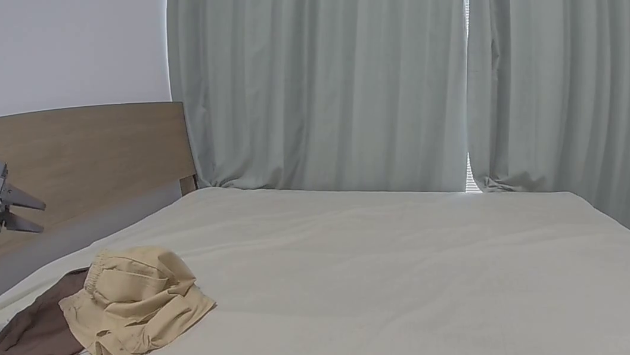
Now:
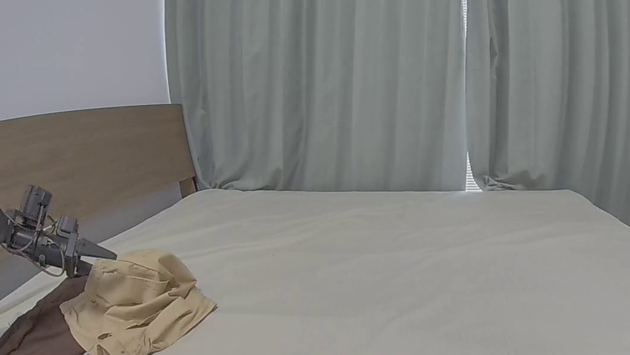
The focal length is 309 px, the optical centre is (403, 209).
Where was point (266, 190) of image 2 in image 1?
[266, 188]
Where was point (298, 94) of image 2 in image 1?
[299, 93]
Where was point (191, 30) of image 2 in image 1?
[193, 28]
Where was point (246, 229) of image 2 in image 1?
[246, 227]
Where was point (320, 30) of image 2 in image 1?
[322, 29]
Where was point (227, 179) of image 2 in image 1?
[228, 178]
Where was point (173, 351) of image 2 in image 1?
[172, 348]
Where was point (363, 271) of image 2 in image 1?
[363, 270]
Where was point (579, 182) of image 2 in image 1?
[579, 184]
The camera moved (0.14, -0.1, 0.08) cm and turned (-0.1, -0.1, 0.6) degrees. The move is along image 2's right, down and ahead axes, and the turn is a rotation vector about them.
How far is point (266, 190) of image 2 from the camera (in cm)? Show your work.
Match in image 1: (266, 188)
Lens distortion: too large to triangulate
Estimated depth ≈ 149.5 cm
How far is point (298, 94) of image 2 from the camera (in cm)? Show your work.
Match in image 1: (299, 93)
Lens distortion: too large to triangulate
Estimated depth ≈ 139.9 cm
